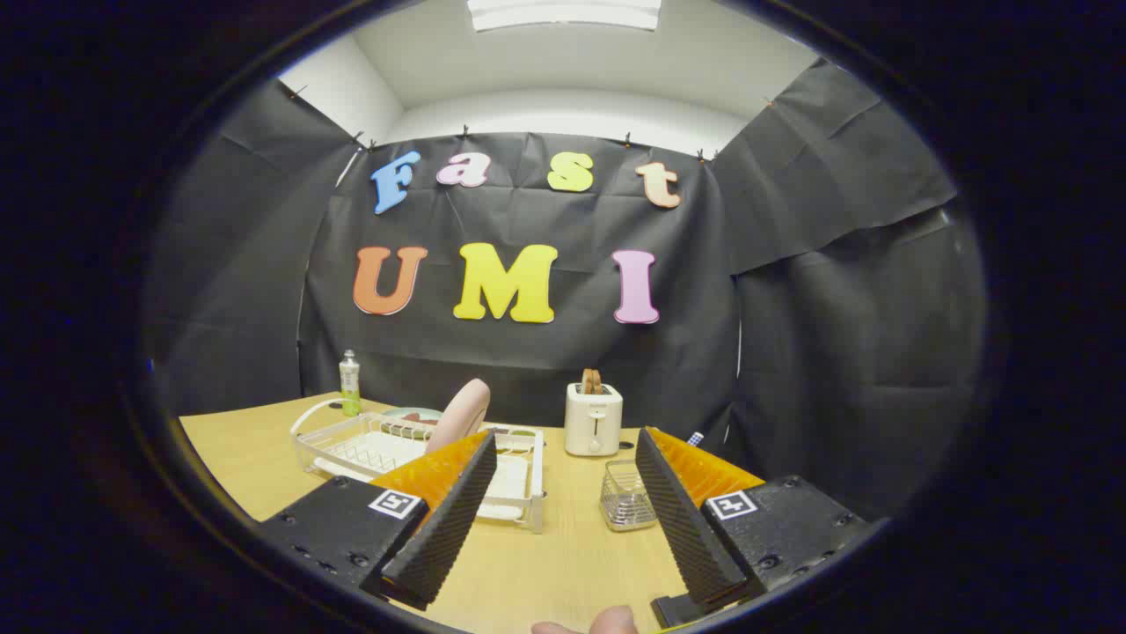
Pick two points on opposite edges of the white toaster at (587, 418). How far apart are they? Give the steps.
Actual size ≈ 12.1 cm
Edge pixels: (564, 417), (620, 421)
Size in the image = √((620 - 564)² + (421 - 417)²) = 56 px
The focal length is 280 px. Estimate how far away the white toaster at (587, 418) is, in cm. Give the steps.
Depth = focal length × actual size / size in the image = 280 × 12.1 / 56 = 60.5 cm
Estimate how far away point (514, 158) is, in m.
0.980
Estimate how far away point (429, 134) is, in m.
0.953
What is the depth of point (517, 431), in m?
0.716
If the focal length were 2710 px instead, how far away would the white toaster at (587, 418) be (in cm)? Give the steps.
Depth = focal length × actual size / size in the image = 2710 × 12.1 / 56 = 585.6 cm
